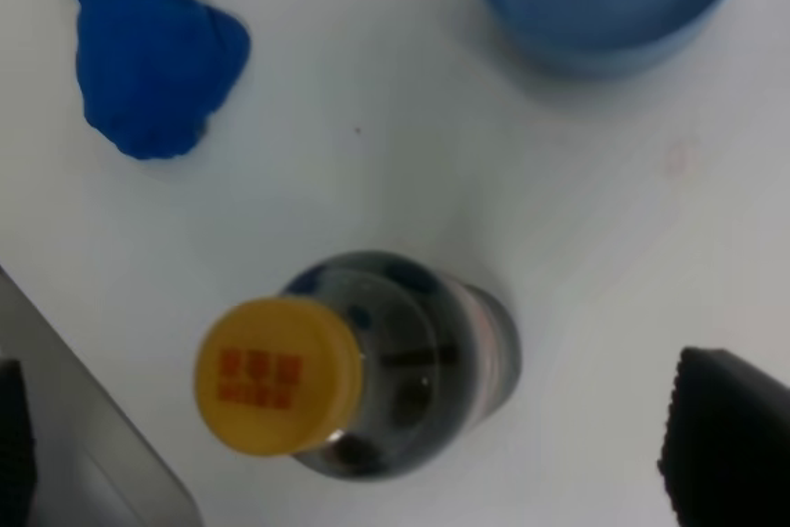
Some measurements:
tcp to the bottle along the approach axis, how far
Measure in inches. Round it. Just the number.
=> 2
